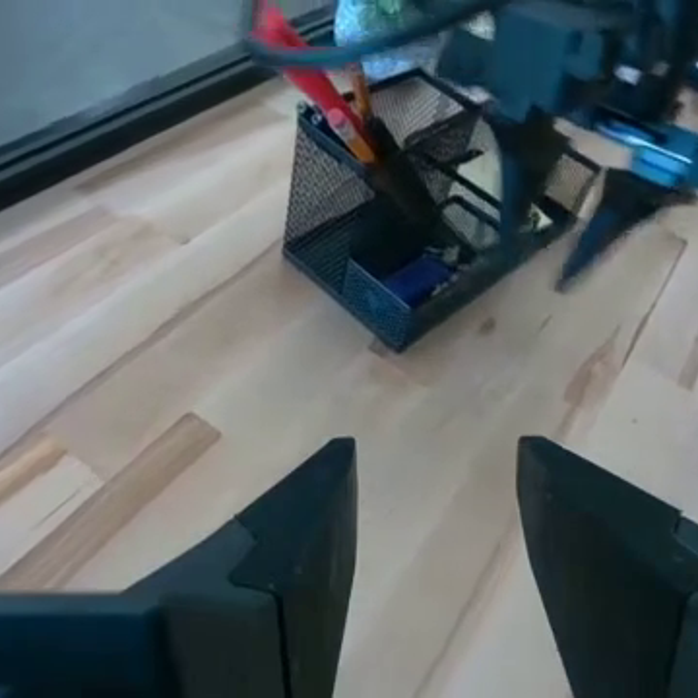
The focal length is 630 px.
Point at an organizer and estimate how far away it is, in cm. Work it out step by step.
Position in the image: (357, 235)
Opposite edges: (295, 151), (515, 267)
Apparent span = √((515 − 295)² + (267 − 151)²) = 249 px
True span ≈ 15.0 cm
Distance = focal length × true span ÷ apparent span = 630 × 15.0 ÷ 249 = 38.0 cm
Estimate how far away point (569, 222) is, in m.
0.43
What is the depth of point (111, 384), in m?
0.32
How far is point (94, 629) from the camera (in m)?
0.04
